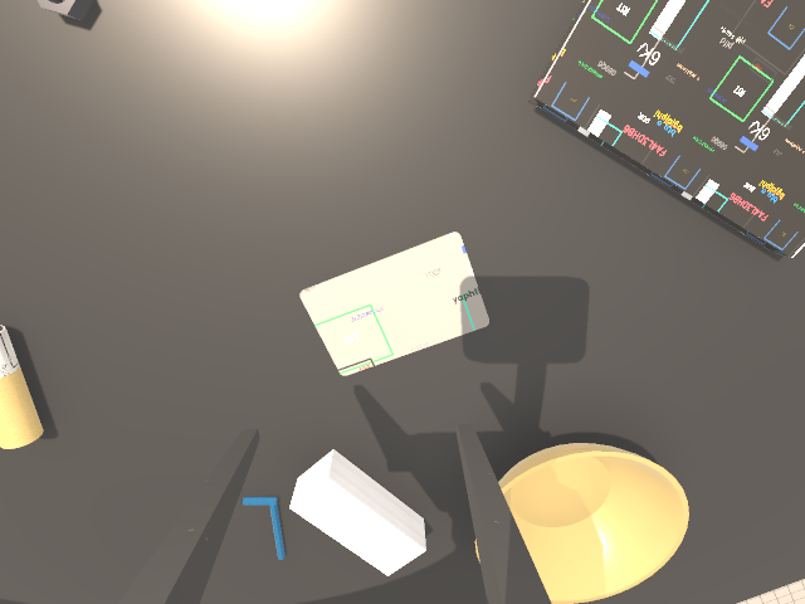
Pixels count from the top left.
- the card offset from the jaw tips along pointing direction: 8.7 cm
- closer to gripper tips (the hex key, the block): the block
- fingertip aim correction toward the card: right 1.4 cm, then up 0.7 cm
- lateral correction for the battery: left
